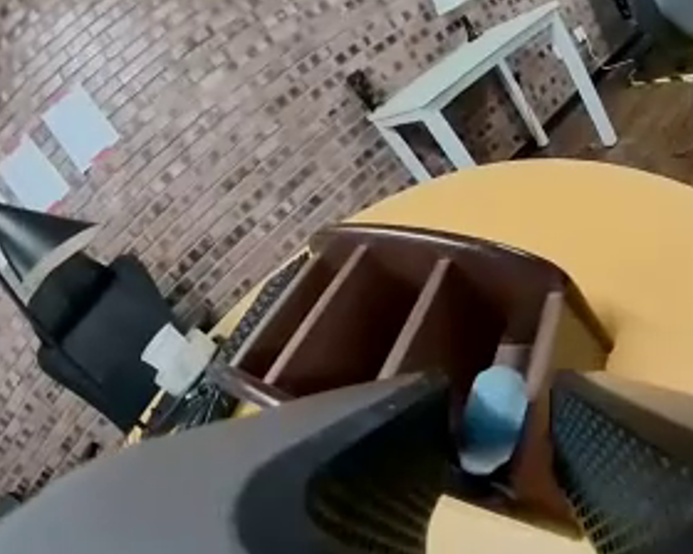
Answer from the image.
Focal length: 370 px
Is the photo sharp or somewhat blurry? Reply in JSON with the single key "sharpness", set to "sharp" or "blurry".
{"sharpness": "blurry"}
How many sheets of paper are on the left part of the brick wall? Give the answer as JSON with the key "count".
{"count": 2}
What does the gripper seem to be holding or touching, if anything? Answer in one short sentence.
A light blue, rounded object is between the gripper's jaws, though it's hard to tell whether they are touching it.
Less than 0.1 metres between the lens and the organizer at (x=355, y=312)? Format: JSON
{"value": false}
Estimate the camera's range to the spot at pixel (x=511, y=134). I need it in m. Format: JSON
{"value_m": 1.84}
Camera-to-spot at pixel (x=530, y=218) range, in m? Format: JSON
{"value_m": 0.29}
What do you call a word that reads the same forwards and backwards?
A palindrome
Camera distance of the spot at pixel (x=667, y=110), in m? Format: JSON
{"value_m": 1.21}
